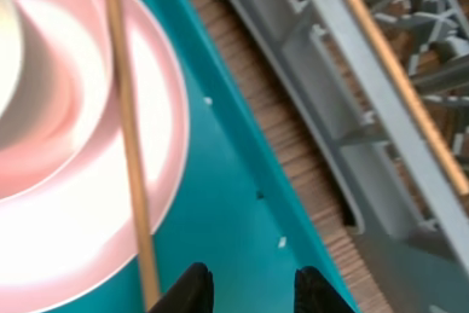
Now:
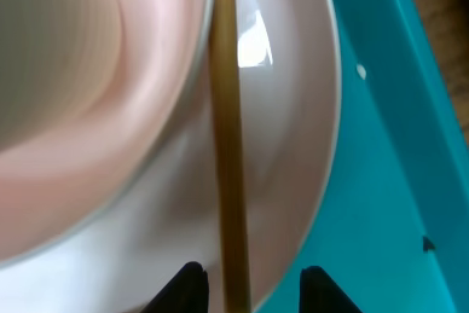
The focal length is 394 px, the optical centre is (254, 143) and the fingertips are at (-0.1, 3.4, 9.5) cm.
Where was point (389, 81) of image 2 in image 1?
[223, 106]
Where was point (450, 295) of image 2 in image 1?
[277, 224]
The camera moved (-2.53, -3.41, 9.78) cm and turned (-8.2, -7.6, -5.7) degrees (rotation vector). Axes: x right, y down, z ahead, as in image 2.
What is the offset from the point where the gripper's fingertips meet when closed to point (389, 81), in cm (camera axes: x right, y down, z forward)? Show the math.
Same point in image 1: (223, 106)
Lens distortion: small
Corrected for the turn = (223, 106) rotated by (8.2, 7.6, 5.7) degrees = (282, 48)
Parallax in x = 282 - 389 = -107 px
Pixels from centre = 282 - 254 = 28 px
Depth = (focal length · move right - pixels from centre · move ahead) / parallax = (394 · (-2.53) - 28 · 9.78) / (-107) = (-996.82 - 273.84) / (-107) = -1270.66 / (-107) = 11.9 cm
Right of the camera = (x - centre x) · depth / focal length = (389 - 254) · 11.9 / 394 = 4.1 cm
Down from the camera = (y - centre y) · depth / focal length = (81 - 143) · 11.9 / 394 = -1.9 cm
From the fingertips = (right, down, depth) - fingertips = (4.1, -1.9, 11.9) - (-0.1, 3.4, 9.5) = (4.2, -5.3, 2.4) cm
Is that point where the fingertips would close? no
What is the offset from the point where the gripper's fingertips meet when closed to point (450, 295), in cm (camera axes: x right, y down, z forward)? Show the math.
Same point in image 1: (277, 224)
Lens distortion: small
Corrected for the turn = (277, 224) rotated by (8.2, 7.6, 5.7) degrees = (324, 172)
Parallax in x = 324 - 450 = -126 px
Pixels from centre = 324 - 254 = 70 px
Depth = (focal length · move right - pixels from centre · move ahead) / parallax = (394 · (-2.53) - 70 · 9.78) / (-126) = (-996.82 - 684.6) / (-126) = -1681.42 / (-126) = 13.3 cm
Right of the camera = (x - centre x) · depth / focal length = (450 - 254) · 13.3 / 394 = 6.6 cm
Down from the camera = (y - centre y) · depth / focal length = (295 - 143) · 13.3 / 394 = 5.1 cm
From the fingertips = (right, down, depth) - fingertips = (6.6, 5.1, 13.3) - (-0.1, 3.4, 9.5) = (6.7, 1.7, 3.8) cm
Is that point where the fingertips would close? no
